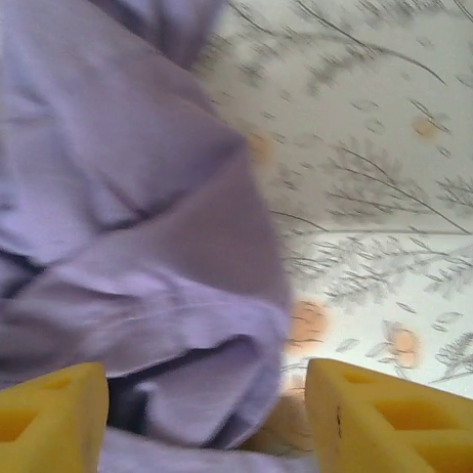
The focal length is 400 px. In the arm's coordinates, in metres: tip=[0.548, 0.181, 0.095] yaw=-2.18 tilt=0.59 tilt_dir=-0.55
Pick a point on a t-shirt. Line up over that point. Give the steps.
T-shirt: pixel (106, 185)
Where the gripper would land: (212, 345)
Offset right in the picture ≈ -0.036 m
Offset up in the picture ≈ 0.058 m
Picture right, in the arm's axes = (cos(yaw), sin(yaw)) = (cos(-2.18), sin(-2.18)) = (-0.572, -0.820)
Picture up, in the arm's axes = (-sin(yaw), cos(yaw)) = (0.820, -0.572)
Move = offset right · picture right + offset up · picture up = -0.036 · (-0.572, -0.820) + 0.058 · (0.820, -0.572) = (0.068, -0.004) m
New position = tip + move = (0.548, 0.181) + (0.068, -0.004) = (0.616, 0.177) m
Length of the move = √(0.068² + (-0.004)²) = 0.068 m
Lined up already (within 0.02 m)? 0.068 ≥ 0.02, so no
